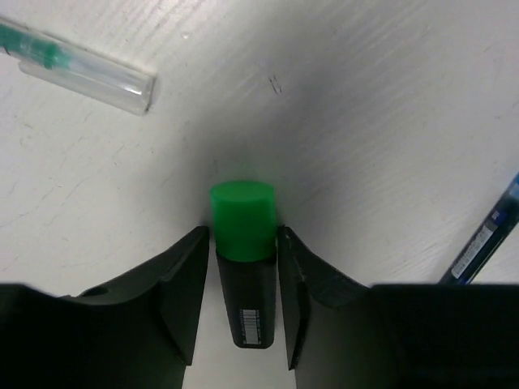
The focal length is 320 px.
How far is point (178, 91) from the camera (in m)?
0.12
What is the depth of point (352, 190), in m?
0.14
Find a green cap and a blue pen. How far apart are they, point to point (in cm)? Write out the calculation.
Green cap: at (242, 219), depth ≈ 12.7 cm
Blue pen: at (482, 238), depth ≈ 14.5 cm
Difference in the image plane ≈ 11.1 cm
Depth difference = 14.5 - 12.7 = 1.8 cm
Total distance = sqrt(difference in the image plane^2 + depth difference^2) = sqrt(11.1^2 + 1.8^2) = 11.2 cm
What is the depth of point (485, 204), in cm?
14.2
